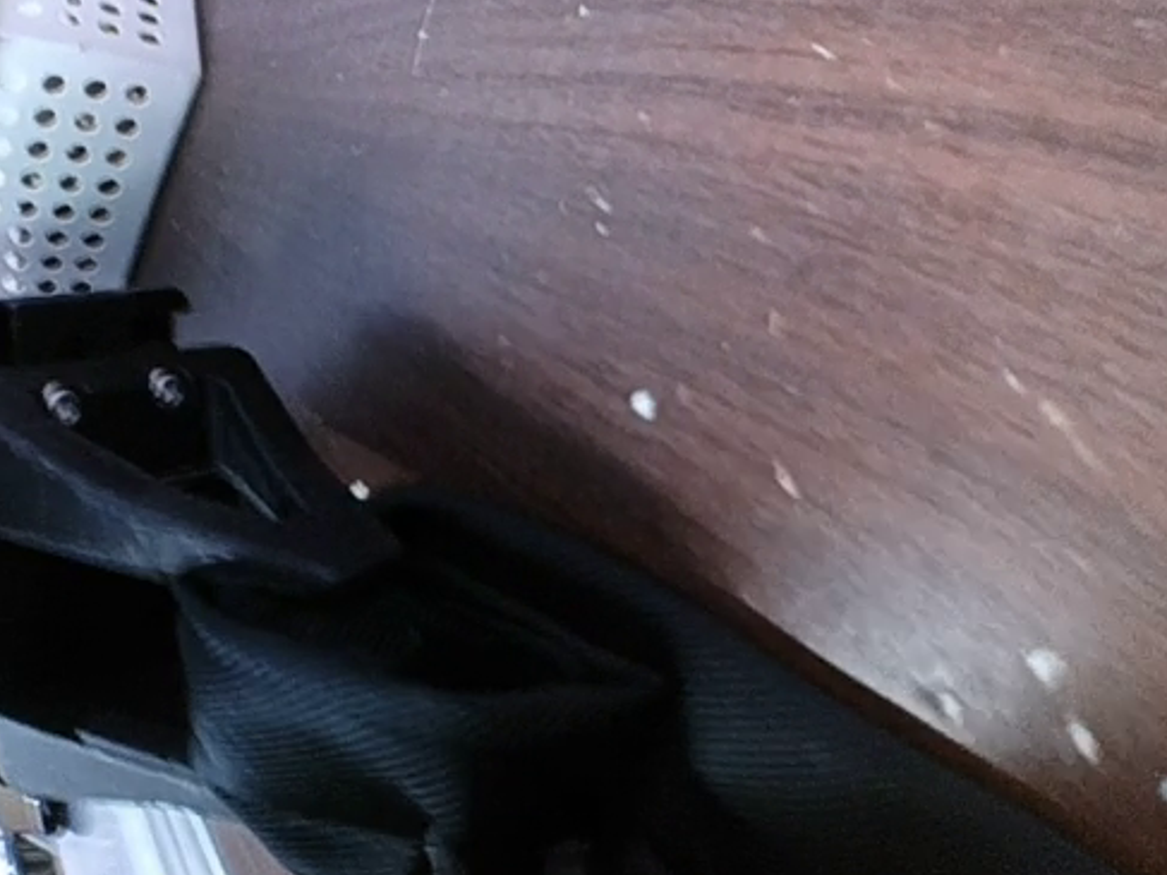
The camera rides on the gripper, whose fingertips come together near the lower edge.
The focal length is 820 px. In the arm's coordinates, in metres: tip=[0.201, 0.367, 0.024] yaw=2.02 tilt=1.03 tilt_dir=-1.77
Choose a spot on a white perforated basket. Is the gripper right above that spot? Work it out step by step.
White perforated basket: at (92, 61)
Spot straight below the gripper: (585, 838)
Offset right in the image ≈ -0.175 m
Offset up in the image ≈ 0.199 m
Image right, in the arm's axes = (cos(yaw), sin(yaw)) = (cos(2.02), sin(2.02)) = (-0.434, 0.901)
Image up, in the arm's axes = (-sin(yaw), cos(yaw)) = (-0.901, -0.434)
Move = offset right × image right + offset up × image up = -0.175 × (-0.434, 0.901) + 0.199 × (-0.901, -0.434) = (-0.103, -0.244) m
Target = tip + move = (0.201, 0.367) + (-0.103, -0.244) = (0.098, 0.123) m
Distance to move = √((-0.103)² + (-0.244)²) = 0.265 m
Lined up (within 0.02 m)? 0.265 ≥ 0.02, so no
